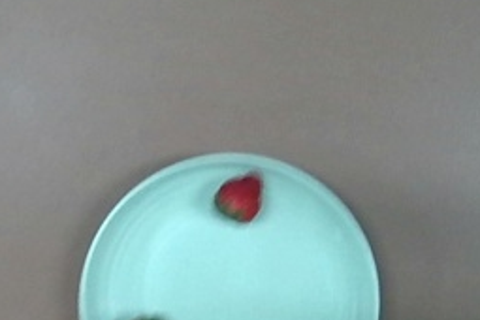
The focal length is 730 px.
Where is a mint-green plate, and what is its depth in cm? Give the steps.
Location: (270, 302)
Endpoints: (80, 302), (379, 302)
Size in the image = 379 − 80 = 299 px
True size ≈ 19.9 cm
Distance from the camera = focal length × true size / size in the image = 730 × 19.9 / 299 = 48.6 cm
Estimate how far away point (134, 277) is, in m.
0.511
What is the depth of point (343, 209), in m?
0.474
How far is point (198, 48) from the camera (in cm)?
50.0
